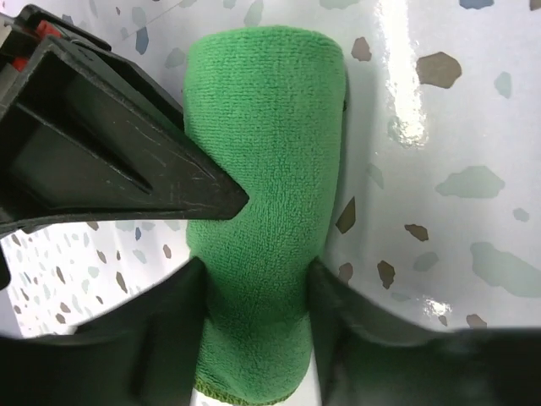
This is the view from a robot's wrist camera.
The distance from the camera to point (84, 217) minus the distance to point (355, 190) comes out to -3 centimetres.
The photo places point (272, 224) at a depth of 12 centimetres.
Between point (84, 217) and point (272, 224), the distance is 7 centimetres.
